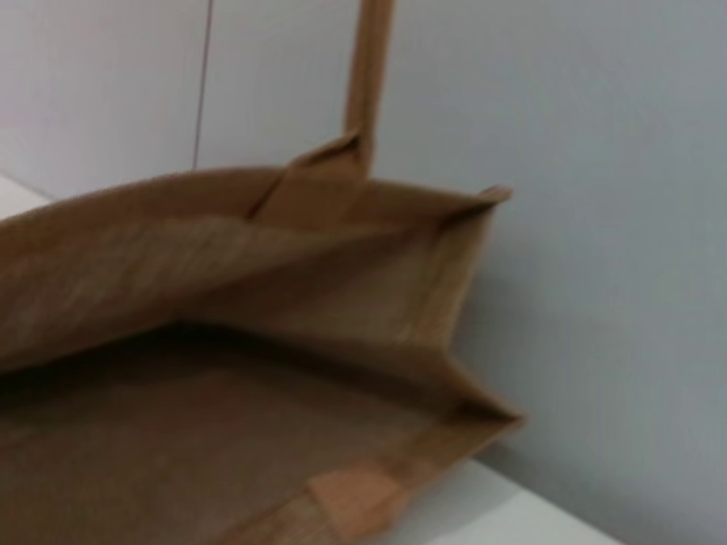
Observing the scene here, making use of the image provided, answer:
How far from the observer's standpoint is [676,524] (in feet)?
1.25

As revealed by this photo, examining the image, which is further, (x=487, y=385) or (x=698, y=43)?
(x=487, y=385)

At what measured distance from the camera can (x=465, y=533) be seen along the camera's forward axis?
0.33 meters

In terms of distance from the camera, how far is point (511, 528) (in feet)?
1.12

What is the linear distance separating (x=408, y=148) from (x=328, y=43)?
0.266 feet

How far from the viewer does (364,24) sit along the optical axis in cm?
42.6

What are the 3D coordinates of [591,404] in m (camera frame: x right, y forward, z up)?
(0.112, 0.392, -0.065)

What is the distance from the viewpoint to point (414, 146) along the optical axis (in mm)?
421

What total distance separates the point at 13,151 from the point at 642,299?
1.744 ft

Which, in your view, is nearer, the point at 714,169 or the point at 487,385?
the point at 714,169

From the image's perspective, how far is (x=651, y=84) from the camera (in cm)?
34.6

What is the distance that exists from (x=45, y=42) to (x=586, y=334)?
46.3cm

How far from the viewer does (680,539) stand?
37.9 centimetres

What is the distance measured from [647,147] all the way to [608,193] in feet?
0.09

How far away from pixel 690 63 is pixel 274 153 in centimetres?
25.4

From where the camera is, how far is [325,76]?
1.495ft

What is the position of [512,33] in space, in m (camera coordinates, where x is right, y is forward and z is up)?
(0.070, 0.377, 0.112)

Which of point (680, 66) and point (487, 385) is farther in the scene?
point (487, 385)

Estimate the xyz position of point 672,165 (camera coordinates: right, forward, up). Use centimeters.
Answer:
(13.4, 34.9, 4.6)

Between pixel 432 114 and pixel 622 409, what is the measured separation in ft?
0.57

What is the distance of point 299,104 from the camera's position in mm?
473
